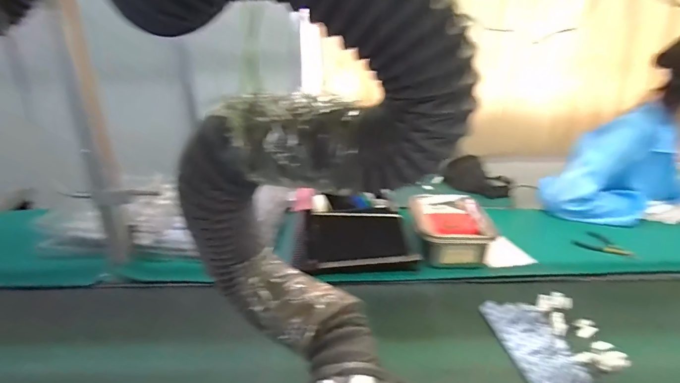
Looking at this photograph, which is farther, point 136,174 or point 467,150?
point 467,150

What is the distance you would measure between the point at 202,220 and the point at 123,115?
1.905 feet

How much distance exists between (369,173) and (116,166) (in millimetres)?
767

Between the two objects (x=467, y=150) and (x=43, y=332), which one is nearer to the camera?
(x=43, y=332)

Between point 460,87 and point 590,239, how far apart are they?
36.95 inches

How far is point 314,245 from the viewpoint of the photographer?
0.794 m

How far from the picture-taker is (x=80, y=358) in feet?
3.393

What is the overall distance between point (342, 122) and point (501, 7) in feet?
7.589

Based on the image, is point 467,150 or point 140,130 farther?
point 467,150

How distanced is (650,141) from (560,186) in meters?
0.252

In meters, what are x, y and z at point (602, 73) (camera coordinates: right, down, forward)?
(1.524, -0.683, 2.198)

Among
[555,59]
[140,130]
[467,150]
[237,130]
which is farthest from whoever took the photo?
[467,150]

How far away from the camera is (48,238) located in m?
0.954

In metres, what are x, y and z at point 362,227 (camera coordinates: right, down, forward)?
(0.048, 0.078, 0.820)

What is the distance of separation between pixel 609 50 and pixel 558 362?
221.8 cm

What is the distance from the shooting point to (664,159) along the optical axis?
1.057 metres

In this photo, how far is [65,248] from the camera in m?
1.001

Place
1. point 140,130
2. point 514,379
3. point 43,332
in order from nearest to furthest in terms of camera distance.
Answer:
point 514,379, point 140,130, point 43,332

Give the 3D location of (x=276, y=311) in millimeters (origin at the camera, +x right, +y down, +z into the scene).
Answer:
(-74, 138, 437)

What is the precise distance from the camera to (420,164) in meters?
0.316

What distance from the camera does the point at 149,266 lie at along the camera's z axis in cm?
94.1

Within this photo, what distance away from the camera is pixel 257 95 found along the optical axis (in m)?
0.322

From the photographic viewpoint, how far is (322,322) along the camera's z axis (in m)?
0.415
